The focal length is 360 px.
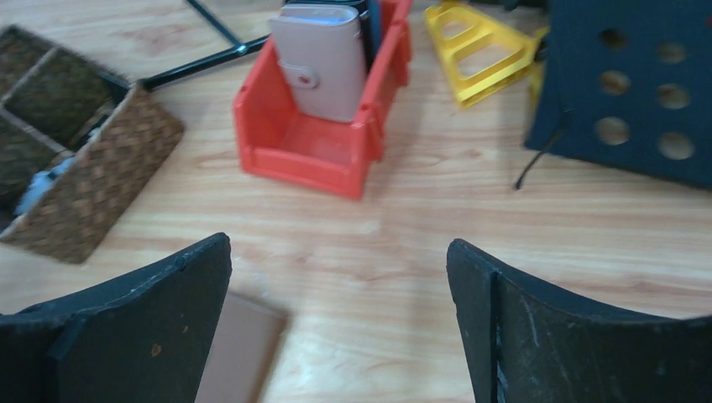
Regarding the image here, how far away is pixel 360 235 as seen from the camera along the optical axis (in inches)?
12.55

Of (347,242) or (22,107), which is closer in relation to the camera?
(347,242)

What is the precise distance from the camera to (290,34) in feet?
0.988

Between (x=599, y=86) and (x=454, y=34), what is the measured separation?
0.165 meters

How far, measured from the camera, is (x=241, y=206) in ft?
1.170

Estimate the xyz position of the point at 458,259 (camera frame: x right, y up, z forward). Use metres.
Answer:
(0.039, -0.022, 0.131)

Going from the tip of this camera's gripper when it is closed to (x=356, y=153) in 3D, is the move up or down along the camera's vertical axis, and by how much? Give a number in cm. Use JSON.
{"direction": "up", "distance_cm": 5.4}

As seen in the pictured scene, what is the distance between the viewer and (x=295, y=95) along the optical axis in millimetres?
357

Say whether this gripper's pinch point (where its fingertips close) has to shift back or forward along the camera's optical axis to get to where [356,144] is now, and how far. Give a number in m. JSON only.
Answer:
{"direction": "forward", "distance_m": 0.128}

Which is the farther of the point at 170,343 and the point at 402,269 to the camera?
the point at 402,269

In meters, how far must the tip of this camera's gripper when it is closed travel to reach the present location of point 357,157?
0.143

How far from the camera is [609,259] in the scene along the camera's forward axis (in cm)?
27.0

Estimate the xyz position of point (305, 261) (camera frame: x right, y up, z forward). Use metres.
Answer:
(-0.042, -0.055, 0.320)

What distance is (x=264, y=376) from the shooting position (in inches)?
11.35

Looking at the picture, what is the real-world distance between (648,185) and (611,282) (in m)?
0.087

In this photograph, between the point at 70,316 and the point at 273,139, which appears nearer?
the point at 70,316

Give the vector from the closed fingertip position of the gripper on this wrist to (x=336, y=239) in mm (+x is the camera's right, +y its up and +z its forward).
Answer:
(-8, -18, 173)

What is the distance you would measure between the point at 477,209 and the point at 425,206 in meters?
0.044

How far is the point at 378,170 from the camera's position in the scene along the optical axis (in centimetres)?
34.0

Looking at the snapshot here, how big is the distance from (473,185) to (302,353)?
202 mm

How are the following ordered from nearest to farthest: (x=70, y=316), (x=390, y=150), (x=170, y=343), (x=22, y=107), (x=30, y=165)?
(x=70, y=316) → (x=170, y=343) → (x=390, y=150) → (x=22, y=107) → (x=30, y=165)

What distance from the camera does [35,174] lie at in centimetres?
43.1

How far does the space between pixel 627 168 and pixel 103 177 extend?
1.453 feet

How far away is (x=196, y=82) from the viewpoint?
44.0 centimetres

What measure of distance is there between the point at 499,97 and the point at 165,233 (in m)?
0.356

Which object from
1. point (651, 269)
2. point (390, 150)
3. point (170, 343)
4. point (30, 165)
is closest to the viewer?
point (170, 343)

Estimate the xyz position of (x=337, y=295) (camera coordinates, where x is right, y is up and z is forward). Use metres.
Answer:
(-0.013, -0.080, 0.302)
